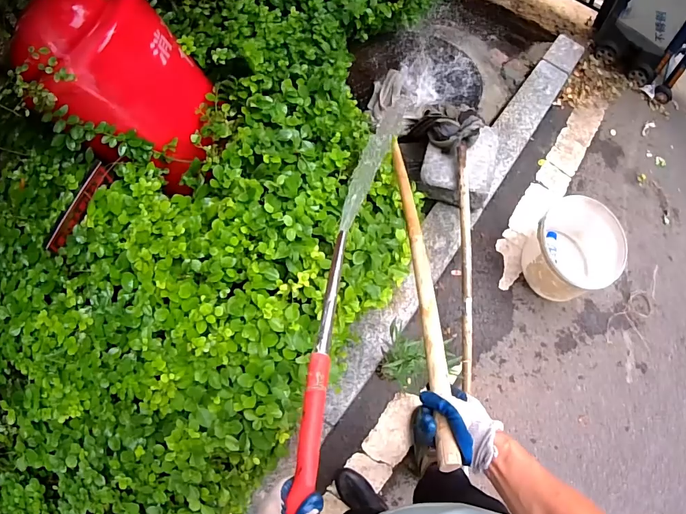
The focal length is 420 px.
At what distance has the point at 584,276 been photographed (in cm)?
131.8

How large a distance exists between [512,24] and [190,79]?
4.789 ft

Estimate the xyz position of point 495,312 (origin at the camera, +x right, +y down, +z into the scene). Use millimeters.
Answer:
(507, 185, 1335)

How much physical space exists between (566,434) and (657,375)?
0.427 metres

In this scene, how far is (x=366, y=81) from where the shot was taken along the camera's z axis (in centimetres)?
154.5

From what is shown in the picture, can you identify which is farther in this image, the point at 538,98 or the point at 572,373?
the point at 538,98

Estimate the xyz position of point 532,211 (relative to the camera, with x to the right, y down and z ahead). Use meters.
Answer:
(0.695, -0.176, 1.442)

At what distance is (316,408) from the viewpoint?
1.735 ft

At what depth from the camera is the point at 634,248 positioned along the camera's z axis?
1.357 metres

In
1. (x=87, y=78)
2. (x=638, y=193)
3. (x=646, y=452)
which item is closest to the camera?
(x=87, y=78)

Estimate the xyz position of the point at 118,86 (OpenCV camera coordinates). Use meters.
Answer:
(-0.642, -0.479, 0.993)

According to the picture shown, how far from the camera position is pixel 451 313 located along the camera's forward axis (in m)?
1.354

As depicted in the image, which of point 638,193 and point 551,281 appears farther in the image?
point 638,193

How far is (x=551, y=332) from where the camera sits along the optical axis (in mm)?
1293

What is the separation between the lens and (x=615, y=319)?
4.140 feet

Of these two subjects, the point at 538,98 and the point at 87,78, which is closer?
the point at 87,78

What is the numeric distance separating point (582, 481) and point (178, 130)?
173.6 cm

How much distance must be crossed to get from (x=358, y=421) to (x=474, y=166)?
89.9 cm

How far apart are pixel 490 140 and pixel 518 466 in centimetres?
112.6

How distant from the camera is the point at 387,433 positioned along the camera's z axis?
1.237 m

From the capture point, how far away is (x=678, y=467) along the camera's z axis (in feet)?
3.353

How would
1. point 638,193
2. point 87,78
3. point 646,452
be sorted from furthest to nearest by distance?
point 638,193, point 646,452, point 87,78

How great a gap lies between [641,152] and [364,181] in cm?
143.6
